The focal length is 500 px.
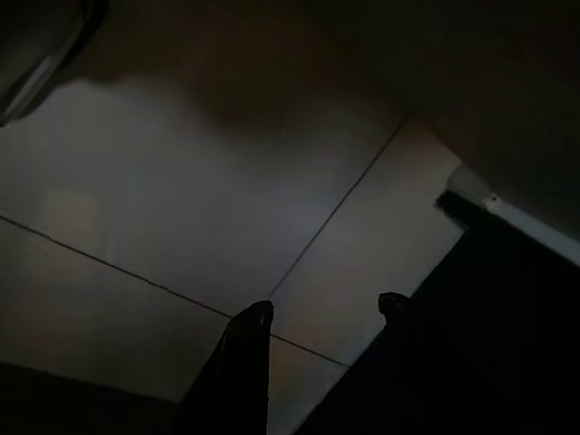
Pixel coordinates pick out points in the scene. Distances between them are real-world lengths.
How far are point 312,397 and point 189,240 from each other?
41.6 centimetres

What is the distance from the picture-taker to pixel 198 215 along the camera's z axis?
0.70m

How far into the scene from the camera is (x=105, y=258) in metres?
0.69

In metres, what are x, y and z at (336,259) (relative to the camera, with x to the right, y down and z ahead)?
(0.075, 0.067, 0.807)

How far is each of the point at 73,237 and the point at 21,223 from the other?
6.3cm

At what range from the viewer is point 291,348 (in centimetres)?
86.3

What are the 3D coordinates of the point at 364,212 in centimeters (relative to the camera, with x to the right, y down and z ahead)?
(11.7, -0.8, 78.1)

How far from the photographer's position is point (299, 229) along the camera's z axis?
76.1 centimetres

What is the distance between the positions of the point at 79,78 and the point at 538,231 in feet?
1.90

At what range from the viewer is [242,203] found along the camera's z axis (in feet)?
2.34

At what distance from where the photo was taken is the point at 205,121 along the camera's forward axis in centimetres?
64.2

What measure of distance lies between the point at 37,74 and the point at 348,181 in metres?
0.55

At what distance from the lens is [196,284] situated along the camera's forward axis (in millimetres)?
747

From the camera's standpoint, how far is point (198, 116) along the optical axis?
63.6 cm

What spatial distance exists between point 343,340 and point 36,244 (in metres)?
0.53

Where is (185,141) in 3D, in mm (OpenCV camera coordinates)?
(-133, -98, 647)

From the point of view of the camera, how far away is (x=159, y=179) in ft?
2.17

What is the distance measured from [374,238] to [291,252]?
13.8cm
